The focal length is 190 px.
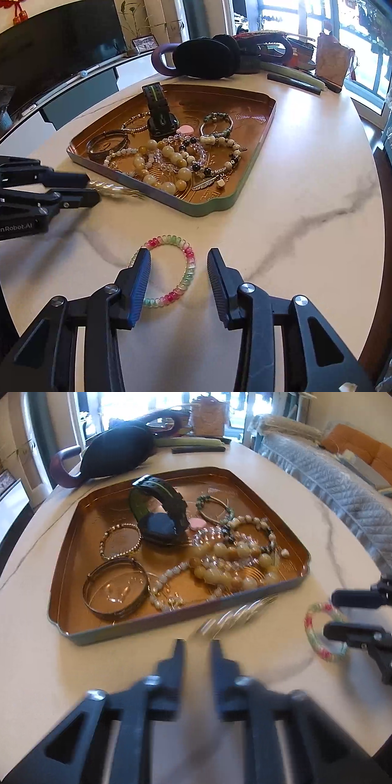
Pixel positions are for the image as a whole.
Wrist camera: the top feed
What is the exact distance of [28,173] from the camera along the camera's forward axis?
12.7cm

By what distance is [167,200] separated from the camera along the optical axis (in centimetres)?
15.5

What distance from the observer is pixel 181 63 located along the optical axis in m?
0.36

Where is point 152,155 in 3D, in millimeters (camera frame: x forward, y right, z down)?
(199, -48, -45)

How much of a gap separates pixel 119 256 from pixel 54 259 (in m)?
0.07

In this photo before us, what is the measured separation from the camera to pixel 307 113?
0.27m

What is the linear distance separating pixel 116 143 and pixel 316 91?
474 millimetres

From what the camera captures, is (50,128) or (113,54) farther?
(113,54)

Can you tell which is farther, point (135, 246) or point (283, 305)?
point (135, 246)

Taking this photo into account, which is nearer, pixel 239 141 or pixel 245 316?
pixel 245 316

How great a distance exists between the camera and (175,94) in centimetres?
33.5

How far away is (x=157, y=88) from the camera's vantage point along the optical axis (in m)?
0.20

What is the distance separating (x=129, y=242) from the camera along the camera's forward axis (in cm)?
14.1

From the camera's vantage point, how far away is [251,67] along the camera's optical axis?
16.18 inches

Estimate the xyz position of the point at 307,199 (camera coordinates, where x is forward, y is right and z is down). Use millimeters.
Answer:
(155, 108, 2)

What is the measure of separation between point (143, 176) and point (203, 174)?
0.192ft

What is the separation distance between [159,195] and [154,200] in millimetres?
14
